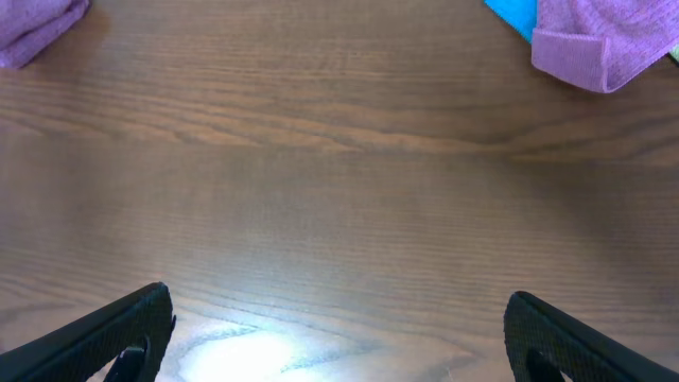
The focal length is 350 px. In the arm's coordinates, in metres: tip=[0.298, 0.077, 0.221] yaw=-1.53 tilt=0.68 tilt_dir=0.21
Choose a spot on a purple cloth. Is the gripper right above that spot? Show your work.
Purple cloth: at (602, 38)
Going straight down, the gripper lands at: (372, 287)
Gap right in the image: about 0.208 m
Gap up in the image: about 0.214 m
Image right, in the arm's axes = (cos(yaw), sin(yaw)) = (cos(-1.53), sin(-1.53)) = (0.041, -0.999)
Image up, in the arm's axes = (-sin(yaw), cos(yaw)) = (0.999, 0.041)
Move = gap right * image right + gap up * image up = 0.208 * (0.041, -0.999) + 0.214 * (0.999, 0.041) = (0.222, -0.199) m
New position = tip + move = (0.298, 0.077) + (0.222, -0.199) = (0.520, -0.122) m
Distance to move = sqrt(0.222^2 + (-0.199)^2) = 0.298 m
Lined up (within 0.02 m)? 0.298 >= 0.02, so no
